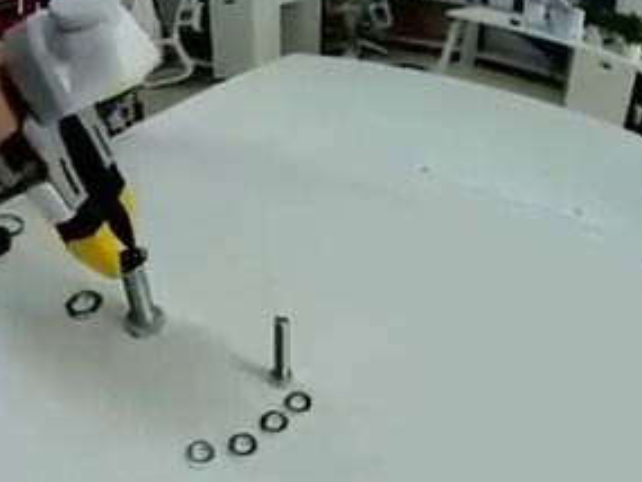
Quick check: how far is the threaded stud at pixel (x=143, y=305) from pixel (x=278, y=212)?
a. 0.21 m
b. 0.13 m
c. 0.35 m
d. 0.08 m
a.
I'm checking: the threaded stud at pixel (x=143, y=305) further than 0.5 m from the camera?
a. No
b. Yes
a.
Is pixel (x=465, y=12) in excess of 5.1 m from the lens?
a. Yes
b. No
b.
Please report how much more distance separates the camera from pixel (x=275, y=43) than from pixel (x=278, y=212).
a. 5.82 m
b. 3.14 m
b.
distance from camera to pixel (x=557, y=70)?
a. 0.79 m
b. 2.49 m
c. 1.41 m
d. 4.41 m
d.
